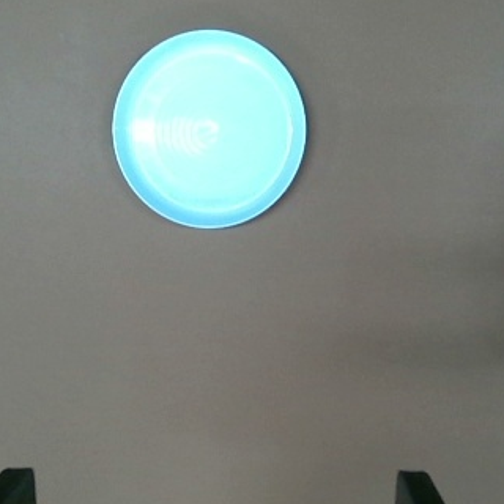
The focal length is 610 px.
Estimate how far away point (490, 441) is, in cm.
63.2
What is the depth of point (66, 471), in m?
0.658
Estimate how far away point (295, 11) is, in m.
0.576
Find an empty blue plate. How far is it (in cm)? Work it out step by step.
Location: (210, 129)
Edge pixels: (209, 30), (209, 227)
Apparent size = 227 − 30 = 197 px
True size ≈ 18.5 cm
Depth = focal length × true size / apparent size = 610 × 18.5 / 197 = 57.3 cm
